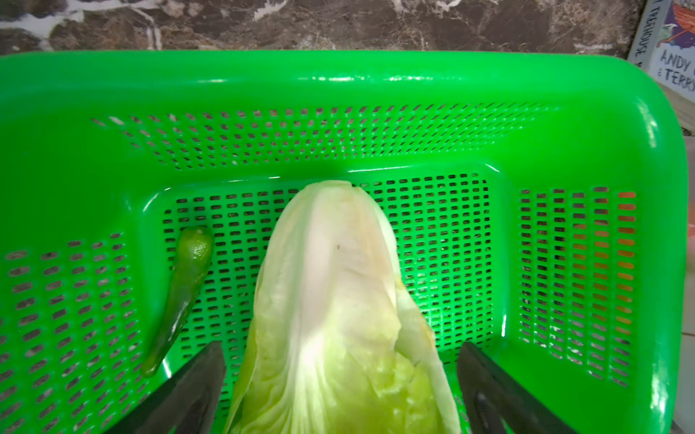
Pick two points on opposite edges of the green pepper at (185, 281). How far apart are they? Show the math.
Physical size ≈ 9.8 cm
Opposite edges: (161, 363), (201, 227)
Apparent size = √((201 − 161)² + (363 − 227)²) = 142 px
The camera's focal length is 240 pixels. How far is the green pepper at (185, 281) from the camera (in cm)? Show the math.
Distance = focal length × physical size / apparent size = 240 × 9.8 / 142 = 16.6 cm
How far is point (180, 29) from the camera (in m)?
0.176
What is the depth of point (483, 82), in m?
0.117
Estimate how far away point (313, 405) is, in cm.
9.5
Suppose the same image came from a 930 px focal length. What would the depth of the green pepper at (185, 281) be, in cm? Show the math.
Distance = focal length × physical size / apparent size = 930 × 9.8 / 142 = 64.2 cm
